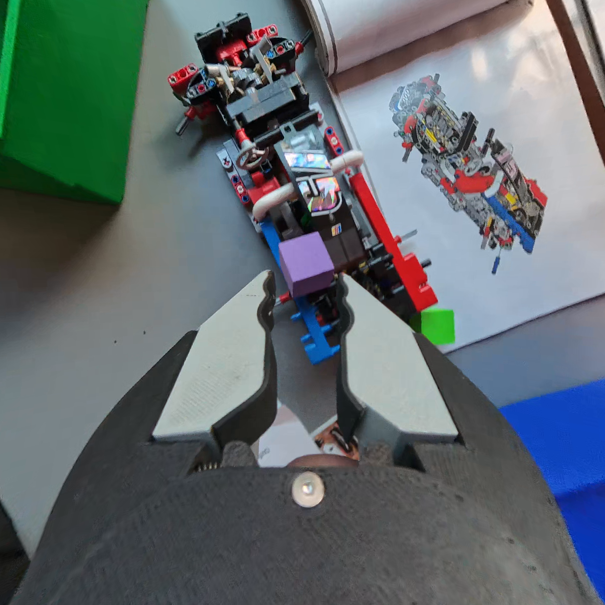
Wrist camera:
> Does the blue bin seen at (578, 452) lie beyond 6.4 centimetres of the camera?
yep
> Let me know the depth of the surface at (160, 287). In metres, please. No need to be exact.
around 0.23 metres
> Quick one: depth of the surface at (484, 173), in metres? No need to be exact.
around 0.22 metres
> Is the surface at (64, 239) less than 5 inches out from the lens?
nope
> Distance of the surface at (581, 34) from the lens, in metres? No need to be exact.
around 0.22 metres
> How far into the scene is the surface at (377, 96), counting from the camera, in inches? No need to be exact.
around 9 inches
